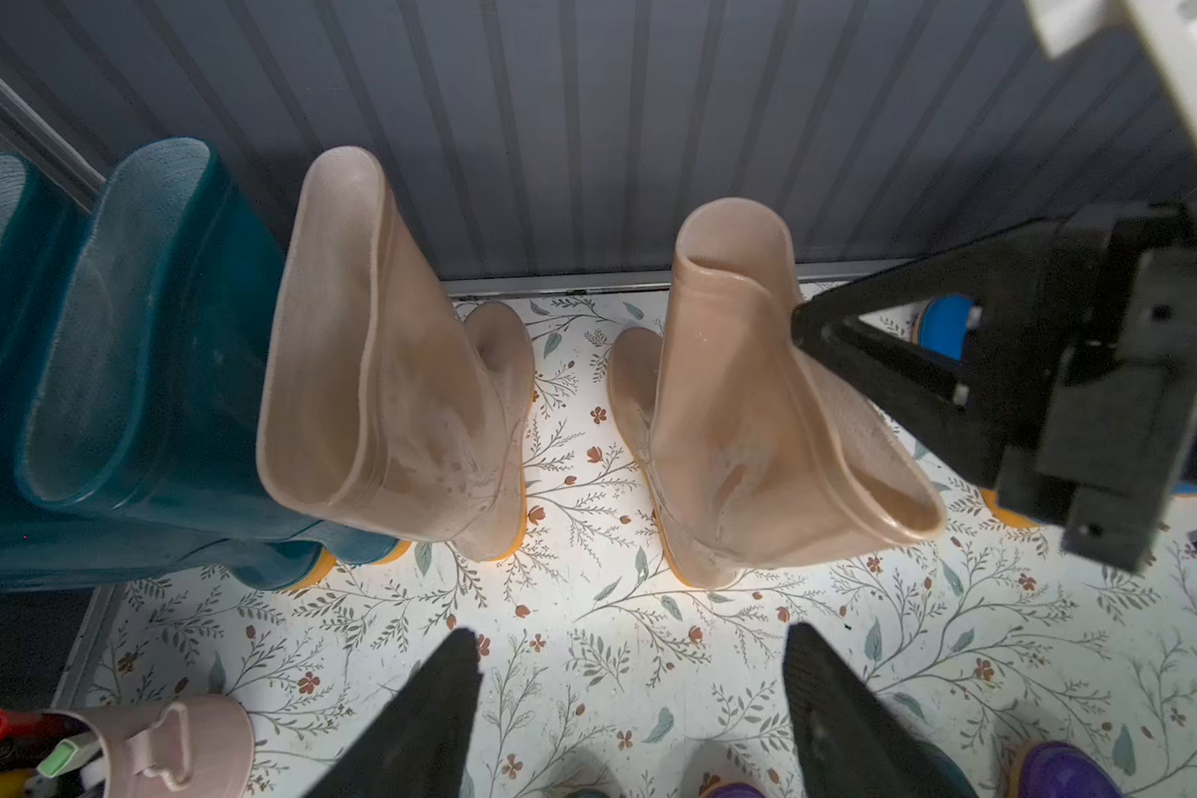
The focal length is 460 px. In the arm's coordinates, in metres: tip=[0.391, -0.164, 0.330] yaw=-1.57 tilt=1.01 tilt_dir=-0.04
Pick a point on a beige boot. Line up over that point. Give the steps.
Beige boot: at (397, 398)
Where the gripper would land: (602, 668)
Offset right in the picture ≈ -0.095 m
Offset up in the picture ≈ 0.091 m
Picture right, in the arm's axes = (cos(yaw), sin(yaw)) = (cos(-1.57), sin(-1.57)) = (0.001, -1.000)
Picture up, in the arm's axes = (-sin(yaw), cos(yaw)) = (1.000, 0.001)
Move = offset right × picture right + offset up × picture up = -0.095 × (0.001, -1.000) + 0.091 × (1.000, 0.001) = (0.091, 0.095) m
Goal = tip + move = (0.391, -0.164) + (0.091, 0.095) = (0.482, -0.069) m
Distance to move = √(0.091² + 0.095²) = 0.132 m
Lined up before the move (within 0.02 m)? 0.132 ≥ 0.02, so no
